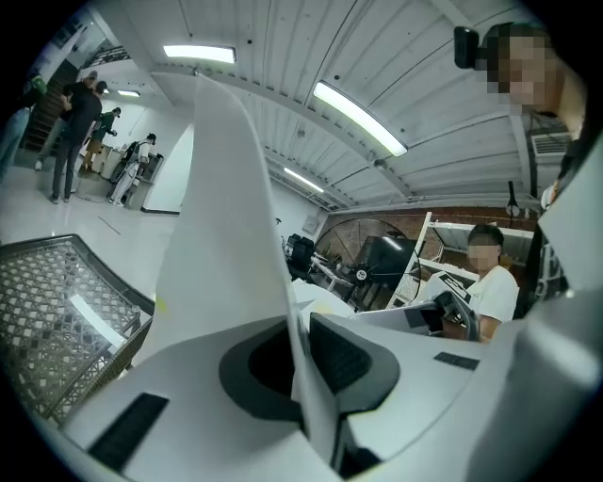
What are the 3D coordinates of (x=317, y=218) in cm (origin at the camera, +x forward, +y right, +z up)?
(522.9, 53.9, 91.2)

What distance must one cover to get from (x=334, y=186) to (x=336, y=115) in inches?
96.93

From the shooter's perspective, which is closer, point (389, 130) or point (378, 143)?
point (389, 130)

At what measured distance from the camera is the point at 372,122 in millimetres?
1193

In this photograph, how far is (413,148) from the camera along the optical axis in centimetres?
151.3

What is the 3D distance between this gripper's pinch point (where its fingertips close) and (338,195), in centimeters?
451.2

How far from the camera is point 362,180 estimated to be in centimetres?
305.1

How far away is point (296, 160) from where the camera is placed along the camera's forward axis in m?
3.594

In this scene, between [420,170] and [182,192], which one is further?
[182,192]

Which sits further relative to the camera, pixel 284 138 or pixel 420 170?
pixel 284 138

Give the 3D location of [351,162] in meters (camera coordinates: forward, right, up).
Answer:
(2.632, 0.999, 1.677)

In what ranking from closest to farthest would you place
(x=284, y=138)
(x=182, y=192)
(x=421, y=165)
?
(x=421, y=165) → (x=284, y=138) → (x=182, y=192)

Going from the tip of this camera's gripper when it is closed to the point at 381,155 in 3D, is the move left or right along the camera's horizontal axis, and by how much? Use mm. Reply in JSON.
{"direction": "right", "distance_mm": 1318}

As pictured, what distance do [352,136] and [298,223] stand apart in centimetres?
350.4

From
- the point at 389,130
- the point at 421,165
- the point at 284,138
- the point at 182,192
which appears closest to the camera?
the point at 389,130

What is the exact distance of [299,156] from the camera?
3.345m

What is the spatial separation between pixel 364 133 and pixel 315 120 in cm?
78.1

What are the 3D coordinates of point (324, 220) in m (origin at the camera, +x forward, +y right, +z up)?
(5.291, 0.795, 0.853)

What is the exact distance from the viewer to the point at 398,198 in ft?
8.682

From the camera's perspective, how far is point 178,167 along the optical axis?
2811 millimetres

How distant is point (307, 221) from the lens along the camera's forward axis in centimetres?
518.0

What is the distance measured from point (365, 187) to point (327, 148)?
139.5cm

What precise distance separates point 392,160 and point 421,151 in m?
0.558

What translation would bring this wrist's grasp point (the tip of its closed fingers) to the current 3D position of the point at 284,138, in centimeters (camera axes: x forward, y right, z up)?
(273.3, -45.6, 247.2)

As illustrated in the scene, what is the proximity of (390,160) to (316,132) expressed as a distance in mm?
1424

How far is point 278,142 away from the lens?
3.067 m
